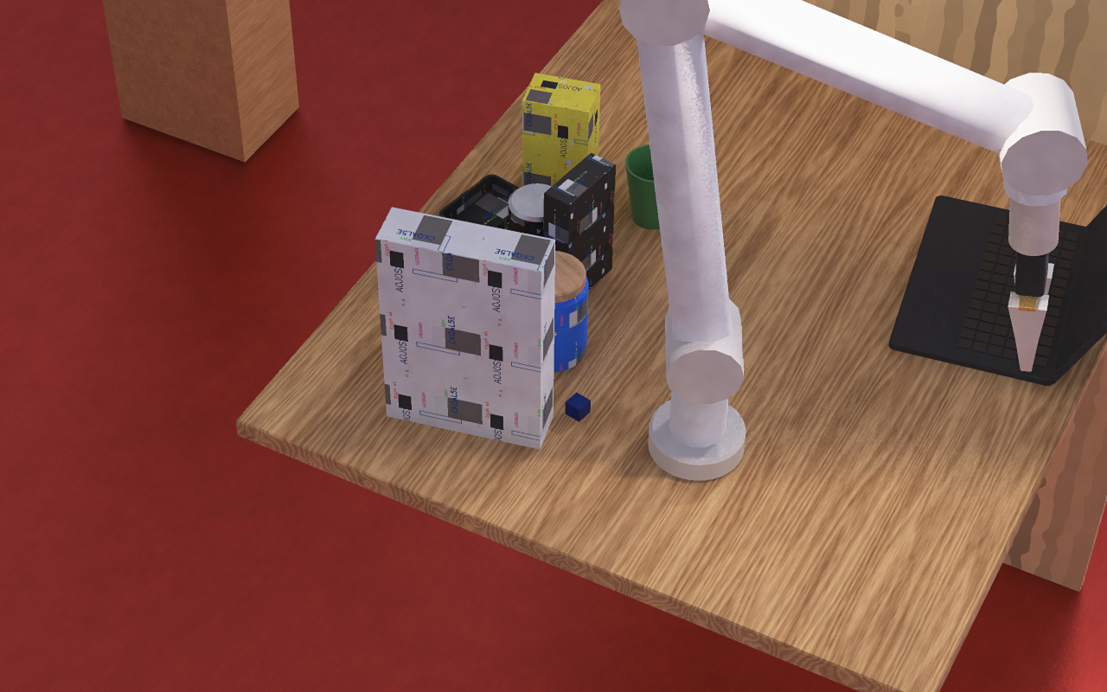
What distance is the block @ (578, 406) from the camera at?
2.61 meters
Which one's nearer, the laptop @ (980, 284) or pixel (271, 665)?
the laptop @ (980, 284)
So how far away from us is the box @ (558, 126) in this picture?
2.83 meters
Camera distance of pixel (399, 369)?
2.56 meters
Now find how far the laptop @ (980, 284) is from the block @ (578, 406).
0.57 meters
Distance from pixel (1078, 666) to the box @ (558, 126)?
1.34 meters
